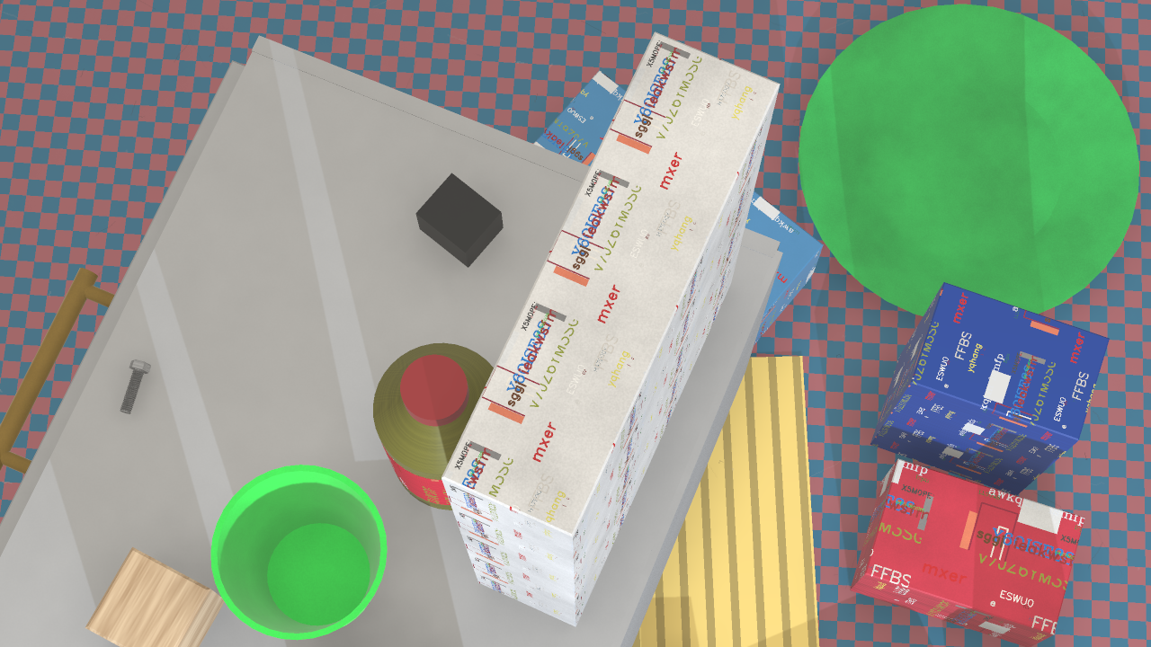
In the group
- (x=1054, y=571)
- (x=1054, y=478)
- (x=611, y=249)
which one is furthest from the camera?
(x=1054, y=478)

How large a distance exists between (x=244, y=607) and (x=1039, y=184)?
0.647 m

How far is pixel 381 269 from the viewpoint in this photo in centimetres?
106.3

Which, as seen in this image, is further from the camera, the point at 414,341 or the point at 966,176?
the point at 966,176

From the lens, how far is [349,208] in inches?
42.22

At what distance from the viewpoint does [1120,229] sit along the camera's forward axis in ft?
4.342

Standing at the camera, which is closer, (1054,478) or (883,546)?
(883,546)

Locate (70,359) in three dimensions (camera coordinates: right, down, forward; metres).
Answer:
(-0.328, 0.024, 1.321)

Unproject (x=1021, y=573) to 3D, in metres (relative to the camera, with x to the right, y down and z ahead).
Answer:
(0.265, 0.149, 1.210)

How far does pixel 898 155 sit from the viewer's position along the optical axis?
1352 mm

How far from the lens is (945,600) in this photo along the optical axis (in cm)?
120.9

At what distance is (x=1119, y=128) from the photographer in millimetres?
1343

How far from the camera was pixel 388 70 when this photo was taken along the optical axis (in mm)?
1373

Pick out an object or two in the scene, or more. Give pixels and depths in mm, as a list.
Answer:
- plate [968,159]: 1351 mm

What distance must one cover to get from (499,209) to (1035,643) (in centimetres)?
44.8

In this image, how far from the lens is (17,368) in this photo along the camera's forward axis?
1.320 meters

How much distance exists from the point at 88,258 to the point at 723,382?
1.634 ft

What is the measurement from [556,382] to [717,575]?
1.790 feet
